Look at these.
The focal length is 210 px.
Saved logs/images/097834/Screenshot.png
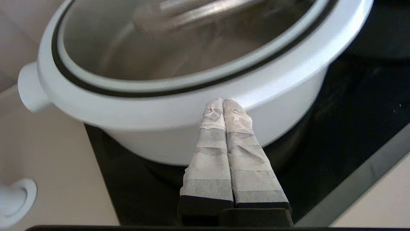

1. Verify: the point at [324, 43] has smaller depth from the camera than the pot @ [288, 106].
yes
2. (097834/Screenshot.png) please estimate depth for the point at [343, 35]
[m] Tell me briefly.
0.138 m from the camera.
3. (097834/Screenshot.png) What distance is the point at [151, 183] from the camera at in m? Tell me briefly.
Around 0.233 m.
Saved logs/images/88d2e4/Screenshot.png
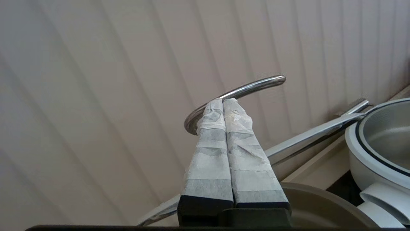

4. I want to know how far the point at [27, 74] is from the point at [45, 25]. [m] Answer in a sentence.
It comes to 0.067 m.
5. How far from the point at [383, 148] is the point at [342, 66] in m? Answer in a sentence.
The distance is about 0.233 m.
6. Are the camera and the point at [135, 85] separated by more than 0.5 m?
no
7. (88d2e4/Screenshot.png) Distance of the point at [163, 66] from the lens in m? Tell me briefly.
About 0.338 m.
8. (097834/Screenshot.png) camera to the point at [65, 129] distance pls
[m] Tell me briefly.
Roughly 0.306 m.
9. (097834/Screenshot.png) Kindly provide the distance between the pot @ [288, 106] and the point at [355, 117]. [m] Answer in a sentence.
The distance is about 0.101 m.
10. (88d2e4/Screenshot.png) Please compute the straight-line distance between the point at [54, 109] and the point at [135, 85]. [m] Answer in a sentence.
My estimate is 0.116 m.
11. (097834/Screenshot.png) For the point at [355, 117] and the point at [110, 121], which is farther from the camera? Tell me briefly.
Farther: the point at [355, 117]
